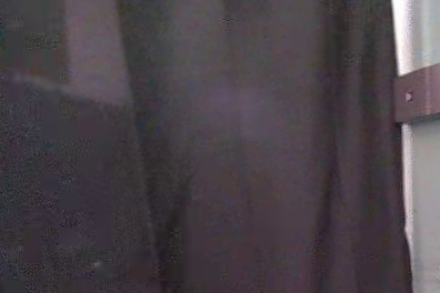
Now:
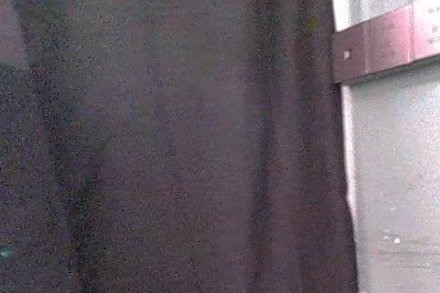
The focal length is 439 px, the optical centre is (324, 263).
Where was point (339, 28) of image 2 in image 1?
[401, 73]
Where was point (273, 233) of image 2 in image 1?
[334, 260]
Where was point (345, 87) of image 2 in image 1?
[405, 126]
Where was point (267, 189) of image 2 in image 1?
[330, 219]
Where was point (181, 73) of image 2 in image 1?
[258, 116]
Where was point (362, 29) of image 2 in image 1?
[424, 74]
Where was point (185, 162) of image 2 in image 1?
[257, 194]
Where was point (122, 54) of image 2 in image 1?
[209, 101]
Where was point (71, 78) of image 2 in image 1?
[167, 122]
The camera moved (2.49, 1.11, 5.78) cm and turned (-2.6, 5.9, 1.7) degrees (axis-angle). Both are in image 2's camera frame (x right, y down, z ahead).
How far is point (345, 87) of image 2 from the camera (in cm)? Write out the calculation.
Match in image 1: (405, 126)
Lens distortion: small
Without the rotation = (405, 126) rotated by (2.6, -5.9, -1.7) degrees = (355, 104)
Parallax in y = 104 - 87 = 17 px
Pixels from centre = 104 - 263 = -159 px
Depth = (focal length * move down - pixels from centre * move ahead) / parallax = (439 * 1.11 - (-159) * 5.78) / 17 = (487.29 - (-919.02)) / 17 = 1406.31 / 17 = 82.7 cm
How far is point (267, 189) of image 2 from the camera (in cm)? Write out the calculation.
Match in image 1: (330, 219)
Lens distortion: small
Without the rotation = (330, 219) rotated by (2.6, -5.9, -1.7) degrees = (283, 199)
Parallax in x = 283 - 267 = 16 px
Pixels from centre = 283 - 324 = -41 px
Depth = (focal length * move right - pixels from centre * move ahead) / parallax = (439 * 2.49 - (-41) * 5.78) / 16 = (1093.11 - (-236.98)) / 16 = 1330.09 / 16 = 83.1 cm
